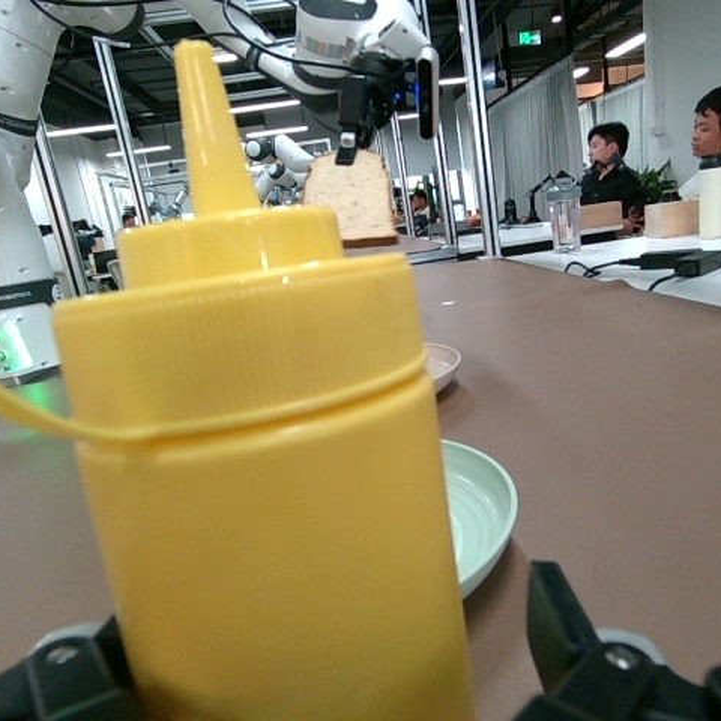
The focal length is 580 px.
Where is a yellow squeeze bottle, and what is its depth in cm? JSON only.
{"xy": [268, 481], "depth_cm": 8.4}
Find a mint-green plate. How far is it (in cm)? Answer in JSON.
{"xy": [482, 511], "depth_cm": 31.2}
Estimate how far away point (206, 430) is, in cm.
8.2
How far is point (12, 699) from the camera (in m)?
0.10
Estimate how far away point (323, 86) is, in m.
0.80
